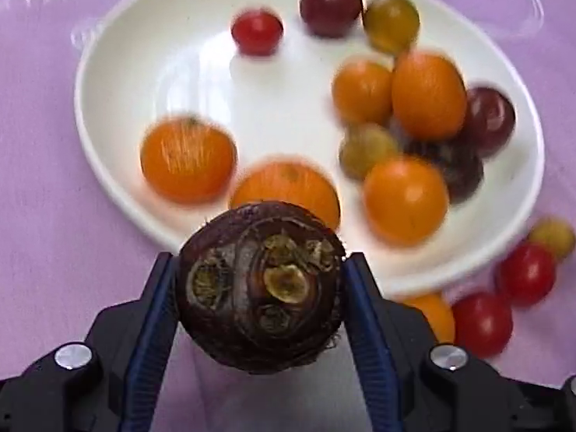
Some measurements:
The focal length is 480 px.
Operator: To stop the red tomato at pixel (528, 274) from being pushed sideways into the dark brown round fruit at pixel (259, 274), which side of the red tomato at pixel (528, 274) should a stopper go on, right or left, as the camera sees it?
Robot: left
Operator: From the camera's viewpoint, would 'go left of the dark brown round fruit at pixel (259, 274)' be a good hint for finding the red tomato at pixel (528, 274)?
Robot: no
